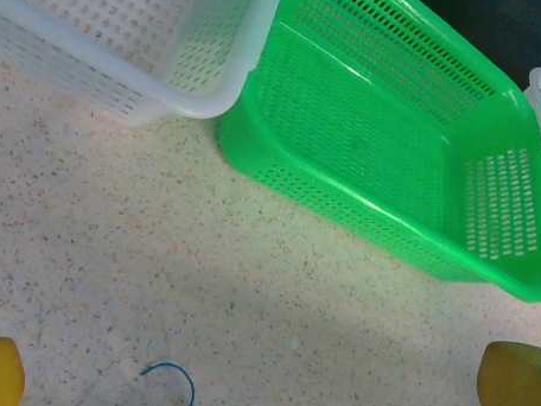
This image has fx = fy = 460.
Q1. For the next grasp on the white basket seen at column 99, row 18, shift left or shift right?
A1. left

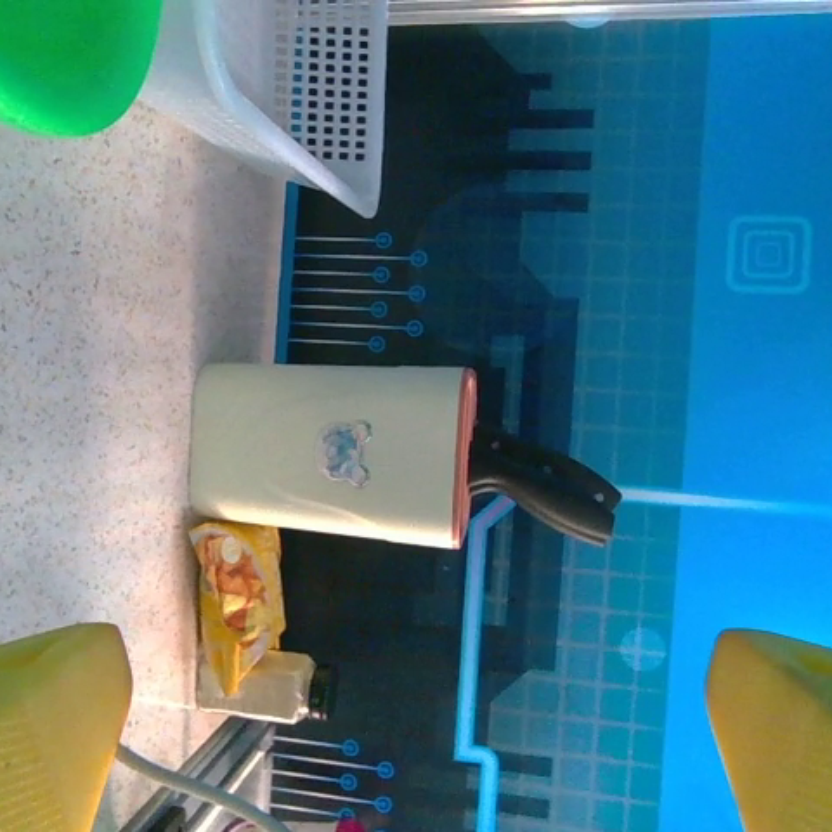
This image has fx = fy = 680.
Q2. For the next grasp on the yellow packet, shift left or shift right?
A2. left

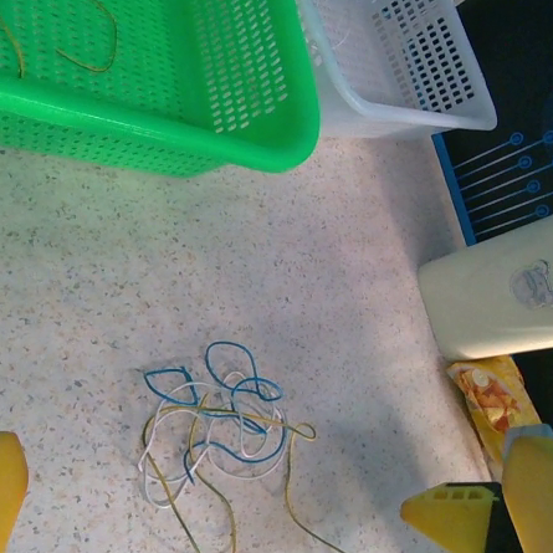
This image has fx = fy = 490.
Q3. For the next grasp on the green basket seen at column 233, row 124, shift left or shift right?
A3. left

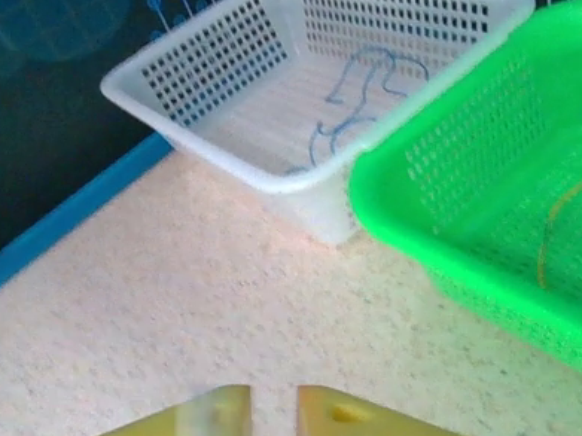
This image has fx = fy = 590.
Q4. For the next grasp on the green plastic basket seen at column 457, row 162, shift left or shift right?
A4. right

